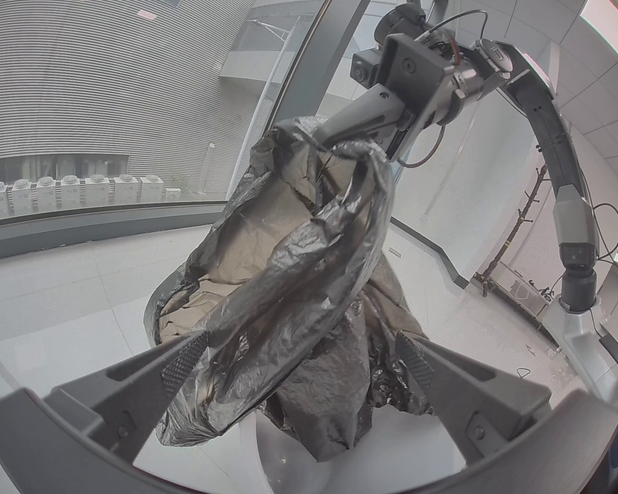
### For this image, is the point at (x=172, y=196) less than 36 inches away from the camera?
Yes.

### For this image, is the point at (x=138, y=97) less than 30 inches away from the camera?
Yes.

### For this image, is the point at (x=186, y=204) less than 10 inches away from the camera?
No.

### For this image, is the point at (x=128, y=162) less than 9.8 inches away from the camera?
No.

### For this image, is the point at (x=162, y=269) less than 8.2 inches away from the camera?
No.

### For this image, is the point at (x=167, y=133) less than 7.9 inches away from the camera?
No.

